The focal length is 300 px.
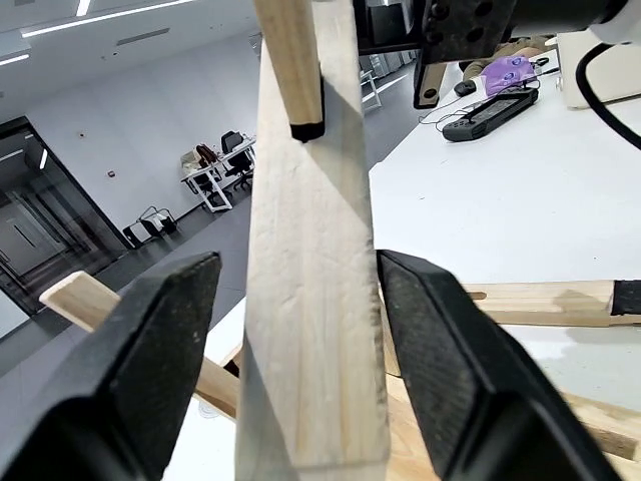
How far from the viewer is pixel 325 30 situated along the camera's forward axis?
0.114 meters

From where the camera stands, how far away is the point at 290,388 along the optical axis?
0.248ft

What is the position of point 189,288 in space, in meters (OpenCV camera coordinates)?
(-0.034, 0.009, 0.081)

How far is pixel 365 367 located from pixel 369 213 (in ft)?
0.141

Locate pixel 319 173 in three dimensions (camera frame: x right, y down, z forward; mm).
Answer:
(1, -24, 94)

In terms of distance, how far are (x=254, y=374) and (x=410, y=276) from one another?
0.046 meters

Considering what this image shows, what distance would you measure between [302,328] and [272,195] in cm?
4.1

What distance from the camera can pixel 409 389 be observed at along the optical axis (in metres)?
0.078

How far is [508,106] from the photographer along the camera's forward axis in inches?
29.38

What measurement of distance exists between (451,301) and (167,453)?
71mm

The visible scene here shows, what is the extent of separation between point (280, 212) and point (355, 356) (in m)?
0.046

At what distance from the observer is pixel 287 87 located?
85 millimetres

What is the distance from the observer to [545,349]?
0.254 meters

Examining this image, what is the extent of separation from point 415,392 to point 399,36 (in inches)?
6.86

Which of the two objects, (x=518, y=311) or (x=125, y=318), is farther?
(x=518, y=311)

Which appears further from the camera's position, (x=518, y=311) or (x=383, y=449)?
(x=518, y=311)

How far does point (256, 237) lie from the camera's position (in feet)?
0.298

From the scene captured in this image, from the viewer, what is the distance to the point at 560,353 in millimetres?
245

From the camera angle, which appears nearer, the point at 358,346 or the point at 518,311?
the point at 358,346

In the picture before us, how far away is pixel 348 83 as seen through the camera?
10.5cm

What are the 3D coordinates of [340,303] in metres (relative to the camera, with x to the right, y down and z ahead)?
(0.006, 0.014, 0.081)
